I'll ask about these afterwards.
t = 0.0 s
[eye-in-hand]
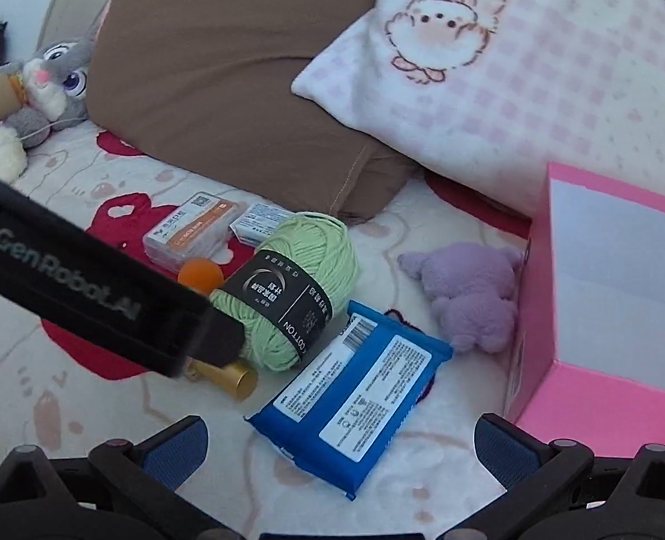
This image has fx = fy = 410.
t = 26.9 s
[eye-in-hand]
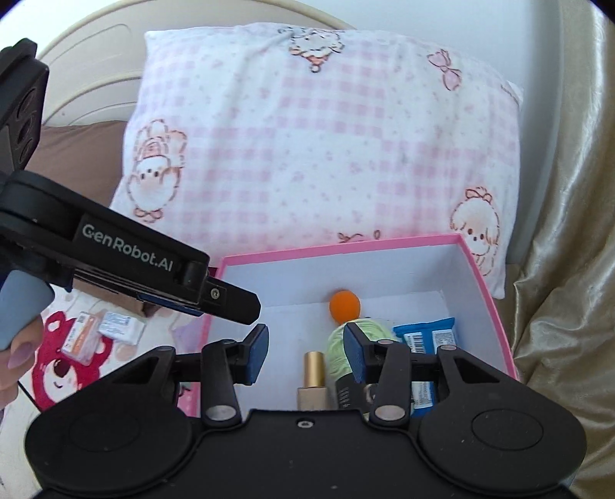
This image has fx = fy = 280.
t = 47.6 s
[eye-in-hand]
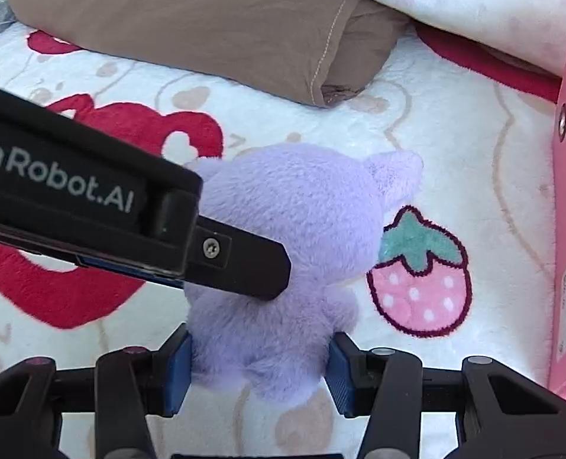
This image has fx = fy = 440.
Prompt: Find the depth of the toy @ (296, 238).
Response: 13.1 cm

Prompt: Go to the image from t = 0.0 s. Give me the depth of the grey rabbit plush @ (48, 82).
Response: 58.9 cm

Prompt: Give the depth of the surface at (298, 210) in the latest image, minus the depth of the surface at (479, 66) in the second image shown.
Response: -16.1 cm

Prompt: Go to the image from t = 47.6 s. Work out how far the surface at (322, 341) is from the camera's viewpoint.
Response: 13.0 cm

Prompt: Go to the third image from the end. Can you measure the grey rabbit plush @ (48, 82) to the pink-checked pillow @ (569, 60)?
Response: 80.8 cm

